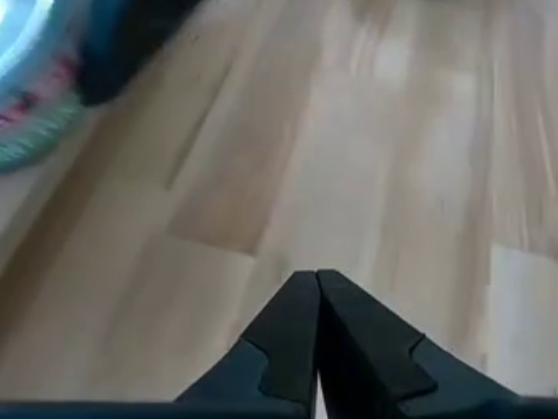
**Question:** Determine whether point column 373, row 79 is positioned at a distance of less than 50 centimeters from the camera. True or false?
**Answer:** True.

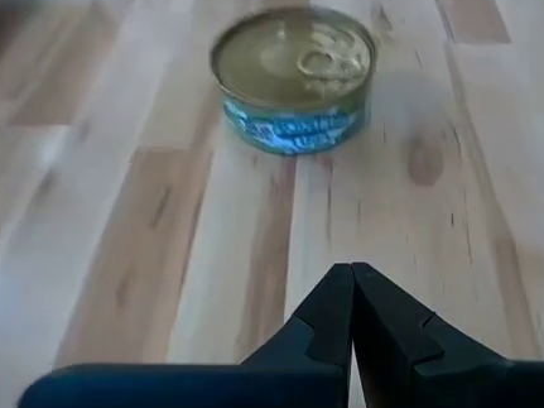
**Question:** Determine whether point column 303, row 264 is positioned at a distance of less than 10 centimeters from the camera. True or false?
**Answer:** False.

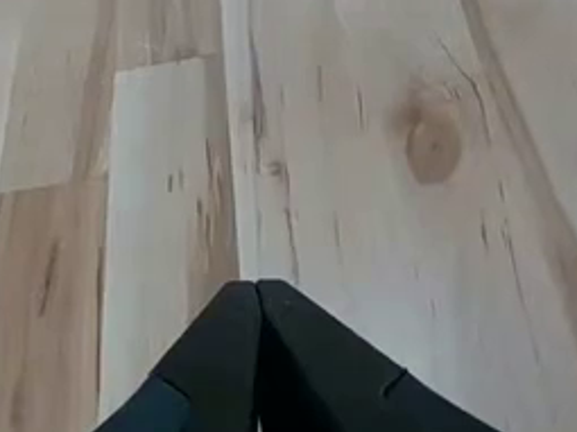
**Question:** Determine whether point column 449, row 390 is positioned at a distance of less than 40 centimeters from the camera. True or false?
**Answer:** True.

